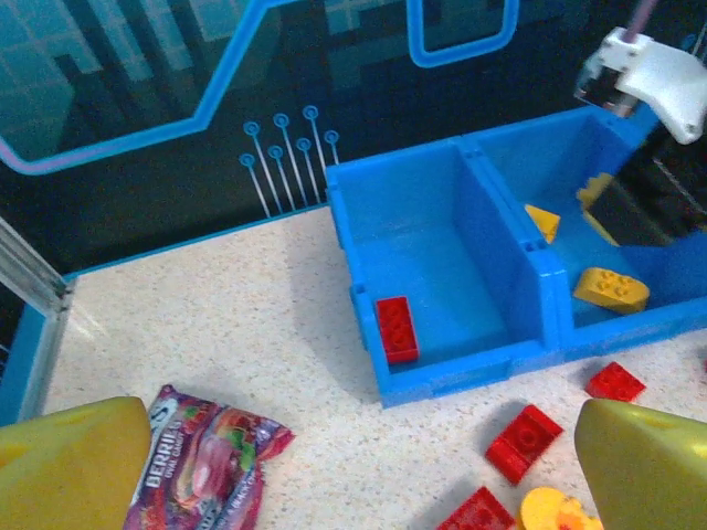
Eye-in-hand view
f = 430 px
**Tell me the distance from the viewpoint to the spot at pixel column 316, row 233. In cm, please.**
around 56.1 cm

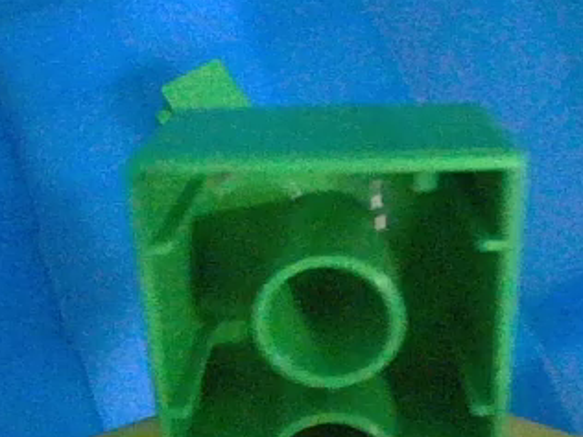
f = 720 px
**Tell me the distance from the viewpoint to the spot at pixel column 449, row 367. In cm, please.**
around 7.9 cm

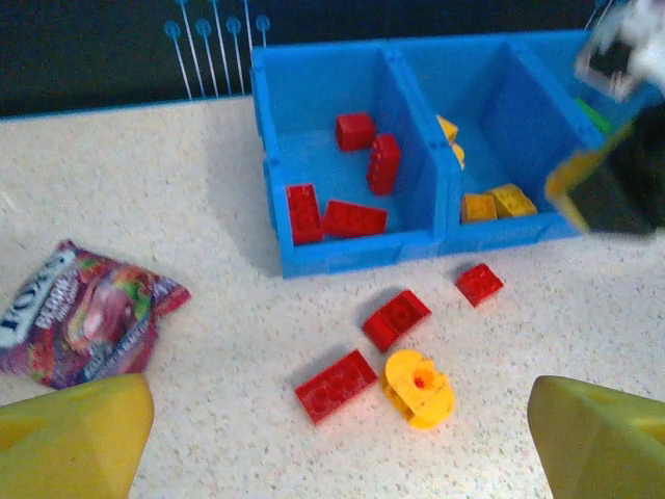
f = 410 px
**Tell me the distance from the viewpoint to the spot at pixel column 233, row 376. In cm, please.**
around 35.2 cm

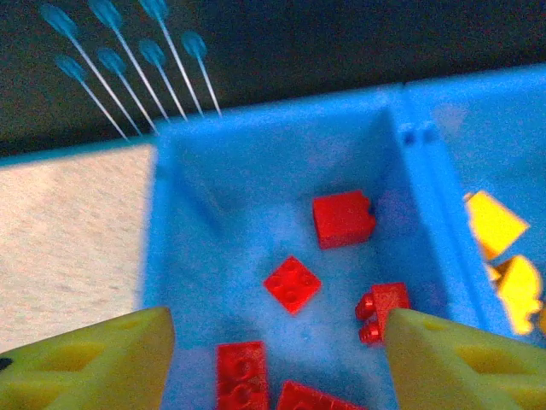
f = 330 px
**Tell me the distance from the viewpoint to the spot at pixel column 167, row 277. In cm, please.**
around 17.5 cm

